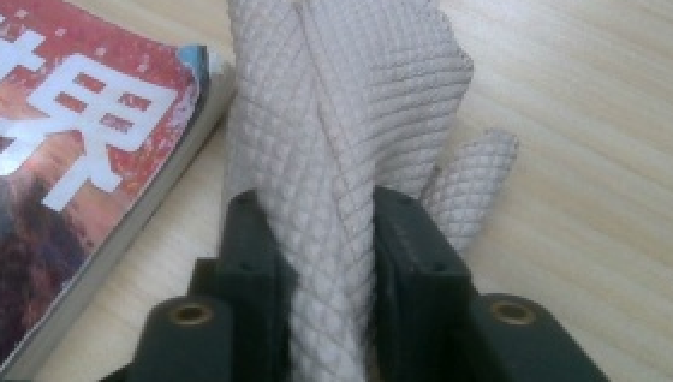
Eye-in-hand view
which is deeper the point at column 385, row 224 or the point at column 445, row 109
In terms of distance to the camera, between the point at column 385, row 224 and the point at column 445, row 109 the larger belongs to the point at column 445, row 109.
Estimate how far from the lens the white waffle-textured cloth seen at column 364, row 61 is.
The camera's distance to the white waffle-textured cloth seen at column 364, row 61 comes out to 10.4 cm.
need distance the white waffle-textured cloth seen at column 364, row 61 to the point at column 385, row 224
The point at column 385, row 224 lies at a distance from the white waffle-textured cloth seen at column 364, row 61 of about 3.6 cm.
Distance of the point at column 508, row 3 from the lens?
From the viewpoint of this photo, the point at column 508, row 3 is 17.5 cm away.
